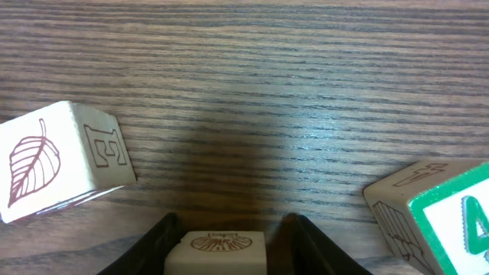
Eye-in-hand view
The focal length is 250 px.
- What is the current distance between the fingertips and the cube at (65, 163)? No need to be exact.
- About 6 centimeters
